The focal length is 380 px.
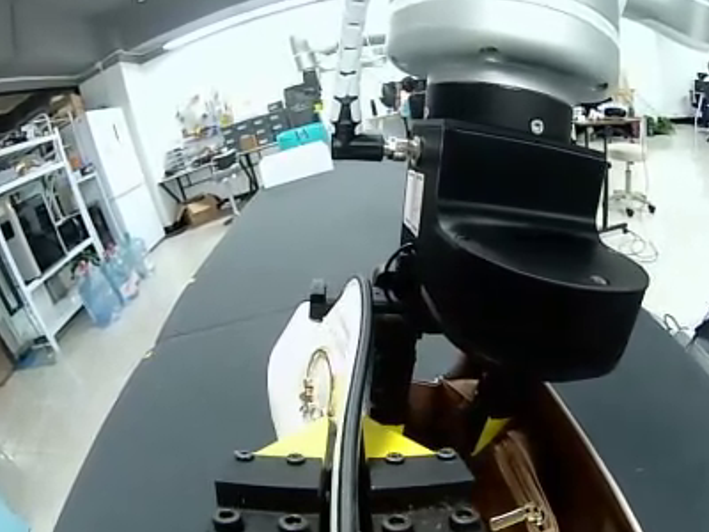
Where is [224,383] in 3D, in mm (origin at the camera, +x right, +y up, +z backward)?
(-163, -147, -434)

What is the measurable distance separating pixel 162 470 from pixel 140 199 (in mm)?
4833

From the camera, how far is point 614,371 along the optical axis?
0.969 ft

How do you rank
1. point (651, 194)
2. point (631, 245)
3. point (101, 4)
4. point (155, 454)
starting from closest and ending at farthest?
point (155, 454) < point (631, 245) < point (651, 194) < point (101, 4)

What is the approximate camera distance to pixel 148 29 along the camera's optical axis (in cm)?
389.4

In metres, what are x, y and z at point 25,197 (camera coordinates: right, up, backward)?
(-3.079, 0.696, -2.475)

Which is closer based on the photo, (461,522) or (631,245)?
(461,522)

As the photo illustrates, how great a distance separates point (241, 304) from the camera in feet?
2.06

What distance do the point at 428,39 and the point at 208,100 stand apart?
571.1 cm

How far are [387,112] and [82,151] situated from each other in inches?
157.51

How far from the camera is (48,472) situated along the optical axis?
48.89 inches

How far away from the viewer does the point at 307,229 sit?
904mm

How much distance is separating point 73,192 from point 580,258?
14.130 ft

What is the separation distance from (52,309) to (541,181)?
12.984 ft

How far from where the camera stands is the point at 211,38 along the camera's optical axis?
4.51m

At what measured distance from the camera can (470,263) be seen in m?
0.10

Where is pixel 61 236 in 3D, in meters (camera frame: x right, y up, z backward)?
(-2.870, 0.328, -2.853)

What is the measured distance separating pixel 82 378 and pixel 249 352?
243.0 cm

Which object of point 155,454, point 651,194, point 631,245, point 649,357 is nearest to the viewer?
point 649,357

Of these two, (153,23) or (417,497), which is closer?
(417,497)

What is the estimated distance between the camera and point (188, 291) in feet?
2.40

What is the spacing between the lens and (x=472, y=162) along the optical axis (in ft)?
0.38

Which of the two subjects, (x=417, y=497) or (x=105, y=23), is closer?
(x=417, y=497)
